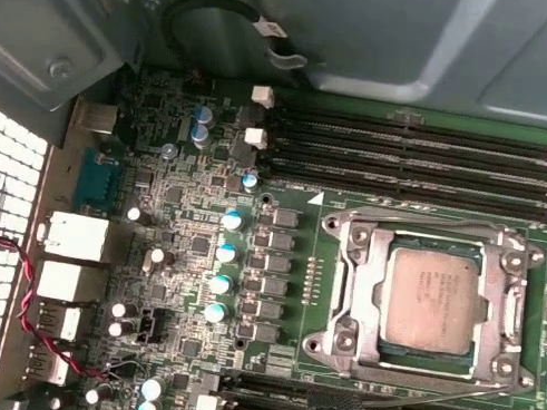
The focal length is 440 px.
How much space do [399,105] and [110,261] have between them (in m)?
0.151

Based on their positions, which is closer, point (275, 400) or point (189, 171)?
point (275, 400)

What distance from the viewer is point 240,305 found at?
0.198m

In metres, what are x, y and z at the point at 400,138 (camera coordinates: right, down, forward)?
(0.061, -0.031, 0.208)

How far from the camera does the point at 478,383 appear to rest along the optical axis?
7.18 inches

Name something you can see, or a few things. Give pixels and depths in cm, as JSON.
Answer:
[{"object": "silver cpu cover", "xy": [351, 304], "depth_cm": 19.0}, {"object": "thin metal lever rod", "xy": [445, 397], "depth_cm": 18.3}]

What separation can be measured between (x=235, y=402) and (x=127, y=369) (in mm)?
49

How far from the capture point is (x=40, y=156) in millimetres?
175

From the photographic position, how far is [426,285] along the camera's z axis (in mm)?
187

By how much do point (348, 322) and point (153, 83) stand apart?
0.148 m

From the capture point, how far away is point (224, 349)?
0.195 metres

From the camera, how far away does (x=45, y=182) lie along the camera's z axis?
17.7 centimetres

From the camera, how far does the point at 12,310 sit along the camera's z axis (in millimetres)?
168

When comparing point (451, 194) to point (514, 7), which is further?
point (451, 194)

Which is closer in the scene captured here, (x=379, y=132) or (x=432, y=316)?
(x=432, y=316)

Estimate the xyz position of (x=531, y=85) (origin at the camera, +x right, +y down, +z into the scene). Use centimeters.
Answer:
(10.7, -5.0, 17.7)

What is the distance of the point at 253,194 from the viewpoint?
20.8cm

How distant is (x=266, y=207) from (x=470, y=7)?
0.114 metres
